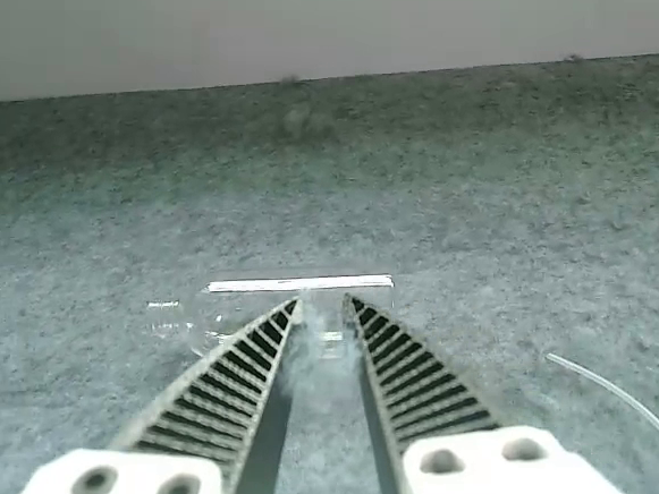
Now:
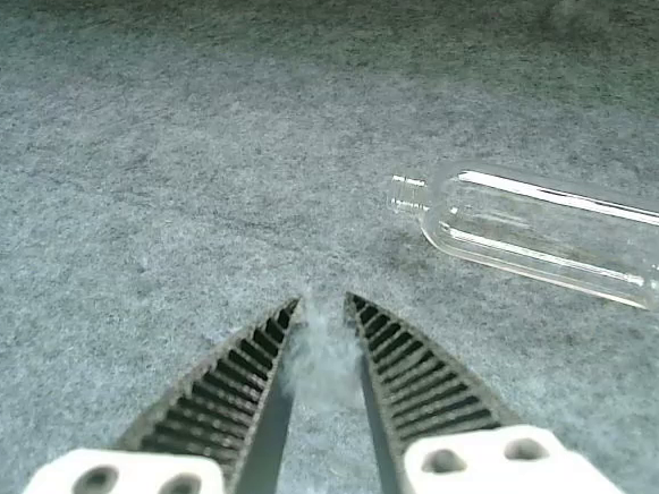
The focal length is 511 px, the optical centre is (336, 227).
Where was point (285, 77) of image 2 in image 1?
[47, 231]
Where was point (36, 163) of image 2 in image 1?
out of view
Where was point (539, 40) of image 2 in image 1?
[283, 145]
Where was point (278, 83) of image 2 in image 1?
[40, 238]
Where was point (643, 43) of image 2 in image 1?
[364, 131]
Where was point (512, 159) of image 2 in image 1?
[272, 254]
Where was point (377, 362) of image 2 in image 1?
on the gripper
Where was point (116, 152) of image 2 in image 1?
out of view
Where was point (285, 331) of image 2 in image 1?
on the gripper
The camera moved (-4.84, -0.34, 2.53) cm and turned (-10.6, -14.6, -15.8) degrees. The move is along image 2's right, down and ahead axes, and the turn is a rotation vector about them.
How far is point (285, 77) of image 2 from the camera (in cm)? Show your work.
Match in image 1: (47, 231)
Lens distortion: small
Corrected for the turn = (47, 231) rotated by (10.6, 14.6, 15.8) degrees = (215, 84)
Parallax in x = 215 − 285 = -70 px
Pixels from centre = 215 − 336 = -121 px
Depth = (focal length × move right − pixels from centre × move ahead) ÷ parallax = (511 × (-4.84) − (-121) × 2.53) ÷ (-70) = (-2473.24 − (-306.13)) ÷ (-70) = -2167.11 ÷ (-70) = 31.0 cm
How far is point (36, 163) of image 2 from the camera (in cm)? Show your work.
Match in image 1: out of view, so can't triangulate
Depth ≈ 28.3 cm
